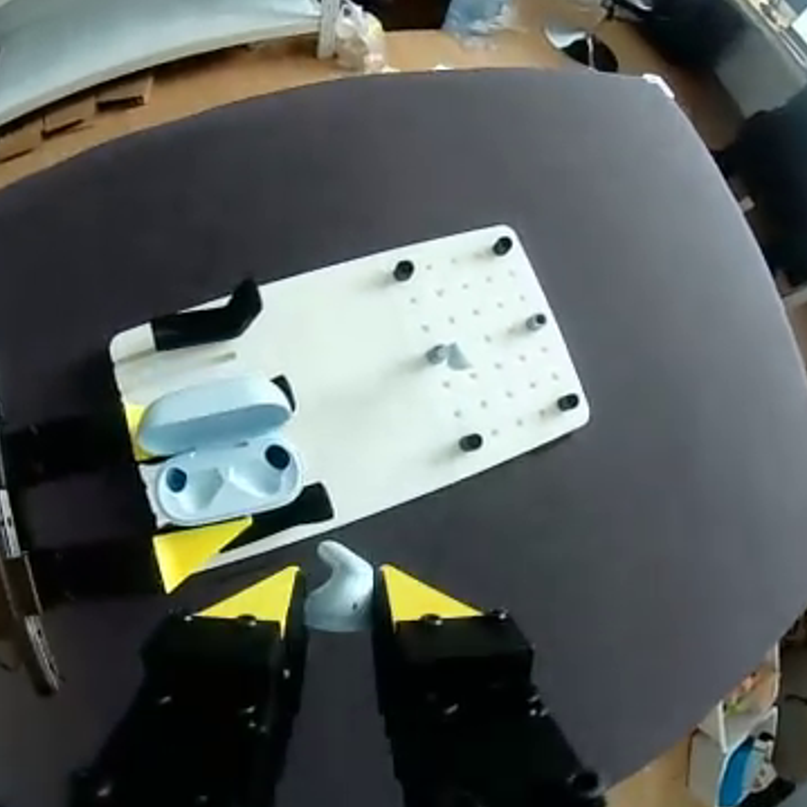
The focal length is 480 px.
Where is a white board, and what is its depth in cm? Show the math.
Pixel: (385, 416)
Edges: (312, 273), (390, 506)
Size in pixels = sqrt((390 - 312)^2 + (506 - 273)^2) = 246 px
Real size ≈ 15.7 cm
Depth = focal length * real size / size in pixels = 480 * 15.7 / 246 = 30.6 cm
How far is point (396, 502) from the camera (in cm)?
28.6
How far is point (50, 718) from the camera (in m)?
0.230
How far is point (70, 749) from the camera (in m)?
0.227
